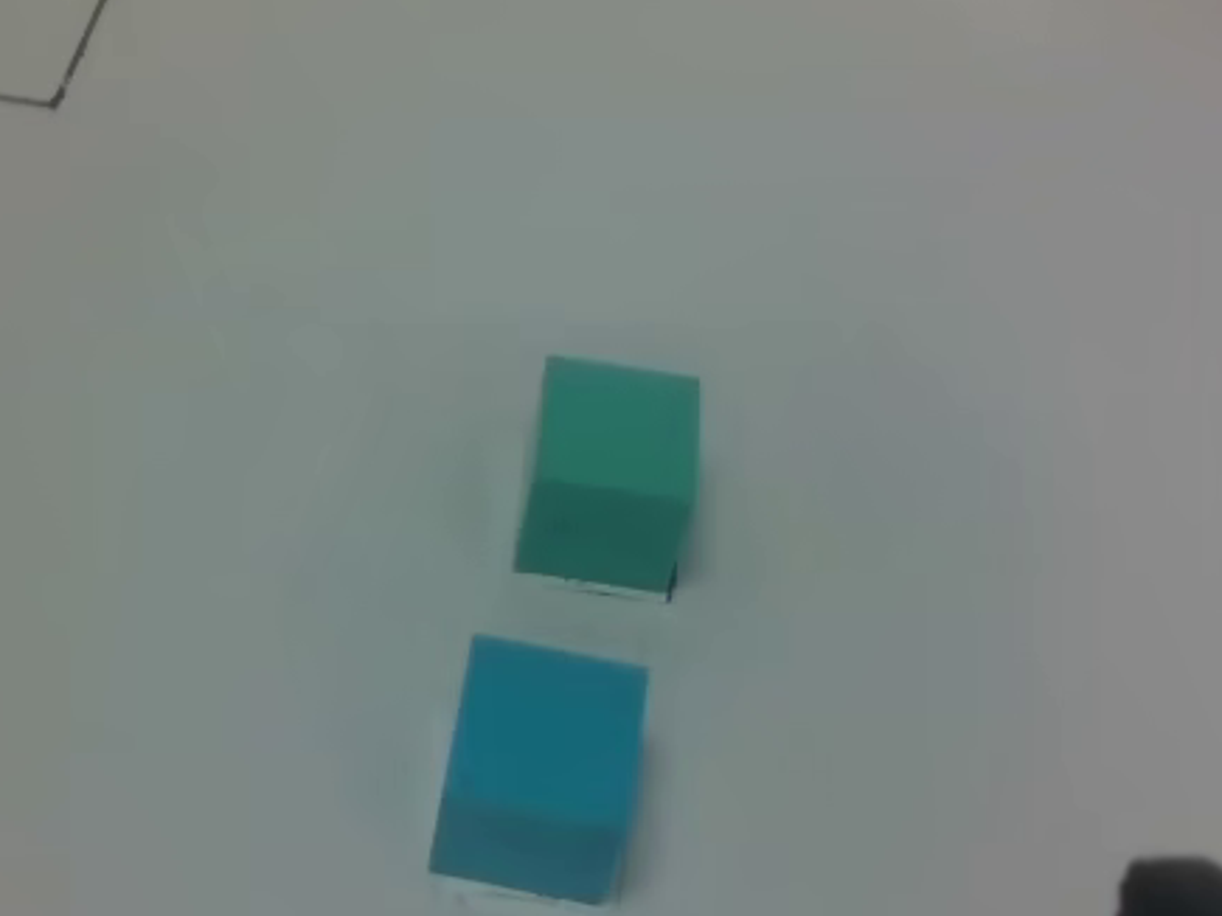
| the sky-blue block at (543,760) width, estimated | 4.1 centimetres |
